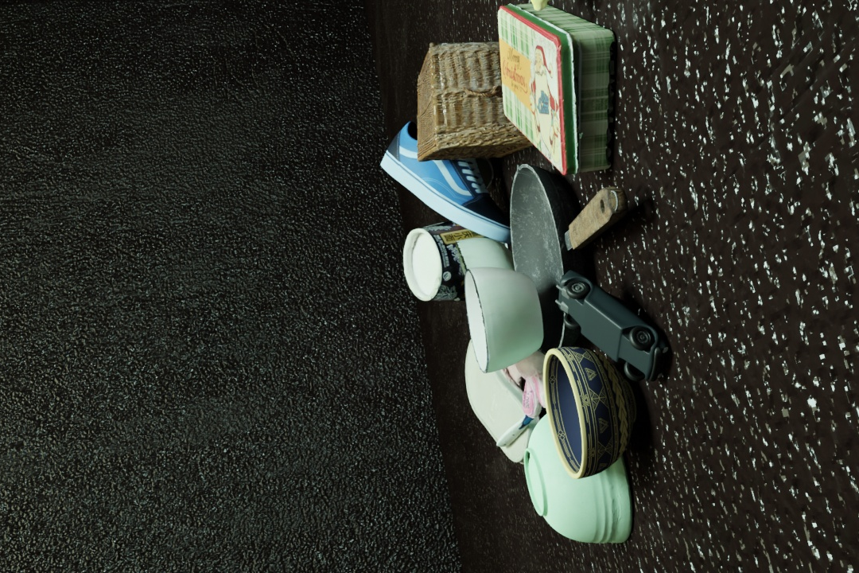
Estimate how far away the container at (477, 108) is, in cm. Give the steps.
Edge pixels: (474, 42), (474, 158)
Physical size: about 13.7 cm
Apparent size = 158 - 42 = 116 px
Focal length: about 730 px
Distance from the camera = focal length * physical size / apparent size = 730 * 13.7 / 116 = 86.2 cm
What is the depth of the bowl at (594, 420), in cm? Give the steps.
Edge pixels: (564, 346), (598, 473)
Physical size: about 11.4 cm
Apparent size = sqrt((598 - 564)^2 + (473 - 346)^2) = 131 px
Distance from the camera = focal length * physical size / apparent size = 730 * 11.4 / 131 = 63.5 cm
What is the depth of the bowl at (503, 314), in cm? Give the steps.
Edge pixels: (494, 267), (494, 371)
Physical size: about 11.2 cm
Apparent size = 371 - 267 = 104 px
Distance from the camera = focal length * physical size / apparent size = 730 * 11.2 / 104 = 78.6 cm
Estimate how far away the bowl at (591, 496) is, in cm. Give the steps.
Edge pixels: (544, 416), (625, 540)
Physical size: about 14.9 cm
Apparent size = sqrt((625 - 544)^2 + (540 - 416)^2) = 148 px
Distance from the camera = focal length * physical size / apparent size = 730 * 14.9 / 148 = 73.5 cm
